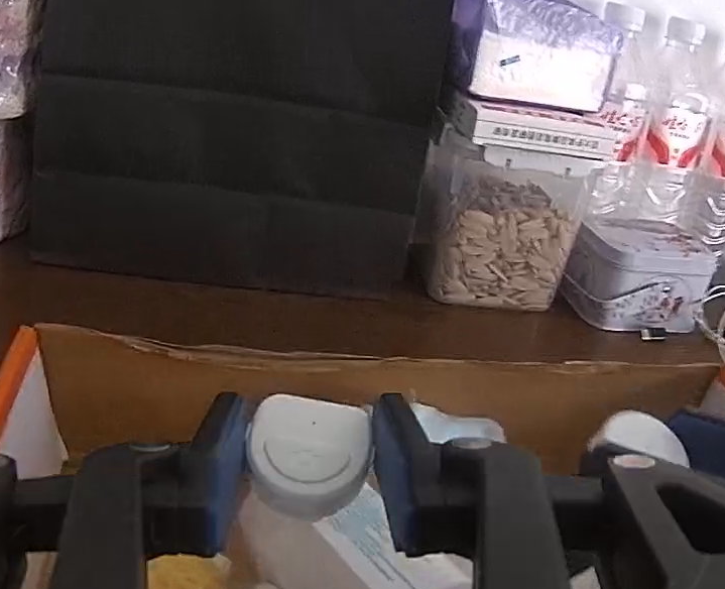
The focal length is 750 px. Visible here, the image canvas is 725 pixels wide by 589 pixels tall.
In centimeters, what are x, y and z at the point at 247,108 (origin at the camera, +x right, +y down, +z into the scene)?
(-7.1, -11.6, 45.6)

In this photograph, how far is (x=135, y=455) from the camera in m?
0.098

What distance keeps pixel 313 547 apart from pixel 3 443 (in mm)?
108

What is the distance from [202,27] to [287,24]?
0.174 ft

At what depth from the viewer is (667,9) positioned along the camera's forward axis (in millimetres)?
567

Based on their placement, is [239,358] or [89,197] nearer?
[239,358]

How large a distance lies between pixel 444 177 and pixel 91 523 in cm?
44.3

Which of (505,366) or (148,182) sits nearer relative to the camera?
(505,366)

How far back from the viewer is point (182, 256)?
0.489m

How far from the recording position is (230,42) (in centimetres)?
43.9

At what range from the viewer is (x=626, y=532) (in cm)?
8.5

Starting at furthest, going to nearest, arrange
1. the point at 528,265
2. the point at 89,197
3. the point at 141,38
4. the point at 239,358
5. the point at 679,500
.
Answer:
1. the point at 528,265
2. the point at 89,197
3. the point at 141,38
4. the point at 239,358
5. the point at 679,500

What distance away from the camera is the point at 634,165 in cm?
57.9

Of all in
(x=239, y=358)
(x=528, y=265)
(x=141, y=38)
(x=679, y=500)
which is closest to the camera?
(x=679, y=500)

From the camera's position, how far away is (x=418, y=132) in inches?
18.45

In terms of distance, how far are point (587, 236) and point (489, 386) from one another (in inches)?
10.15

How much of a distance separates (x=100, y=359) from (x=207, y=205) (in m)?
0.206

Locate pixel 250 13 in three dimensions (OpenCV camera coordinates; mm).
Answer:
(-67, -170, 433)

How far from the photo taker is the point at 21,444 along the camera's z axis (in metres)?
0.248

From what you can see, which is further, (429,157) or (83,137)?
(429,157)

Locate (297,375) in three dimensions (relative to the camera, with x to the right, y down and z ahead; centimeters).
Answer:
(-2.6, 3.3, 30.6)

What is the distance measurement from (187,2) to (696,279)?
0.414m

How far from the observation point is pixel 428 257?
21.03 inches
